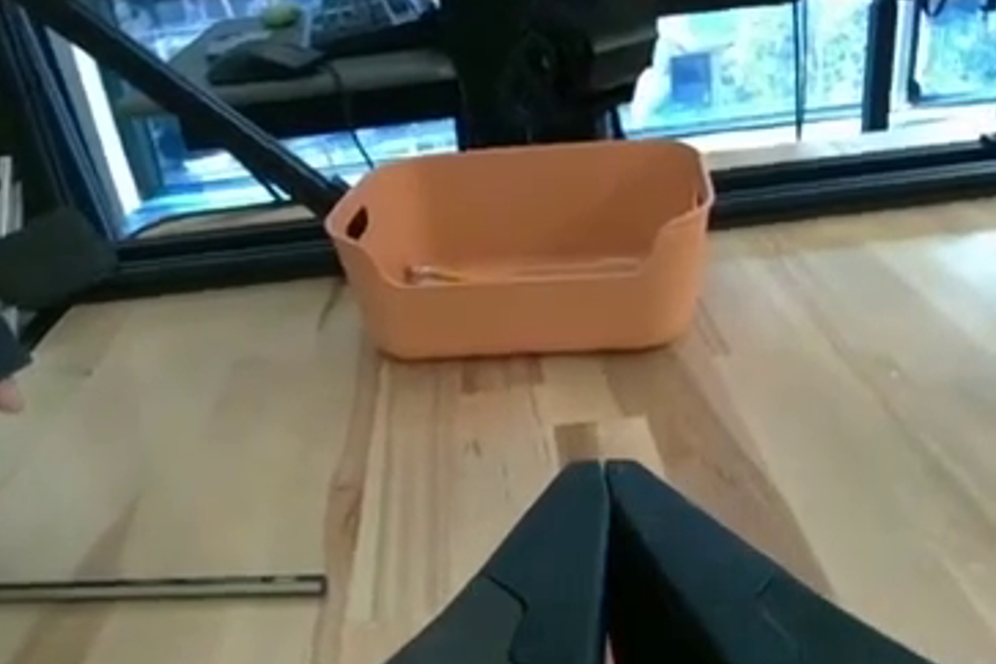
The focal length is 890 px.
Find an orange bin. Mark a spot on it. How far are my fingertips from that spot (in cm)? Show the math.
Where the fingertips would meet: at (611, 495), depth ≈ 10.9 cm
Orange bin: at (519, 248), depth ≈ 58.9 cm
Forward = object depth − fingertip depth = 58.9 − 10.9 = 48.0 cm
Right of the fingertips ≈ -1.4 cm
Down from the fingertips ≈ -8.1 cm
Total distance = √(forward² + right² + down²) = √(48.0² + (-1.4)² + (-8.1)²) = 48.7 cm
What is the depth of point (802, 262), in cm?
56.7
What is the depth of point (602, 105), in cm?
56.9
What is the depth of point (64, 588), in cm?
35.1
